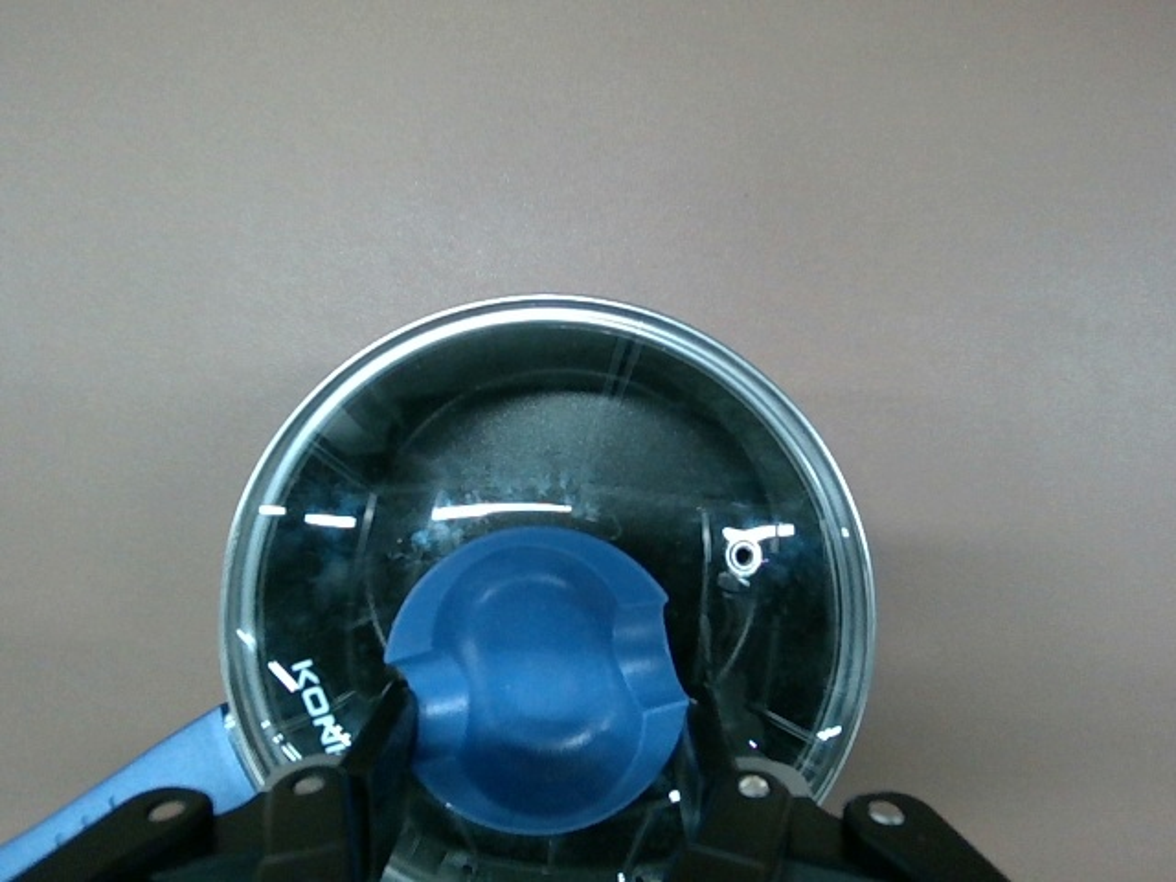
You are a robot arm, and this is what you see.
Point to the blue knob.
(535, 682)
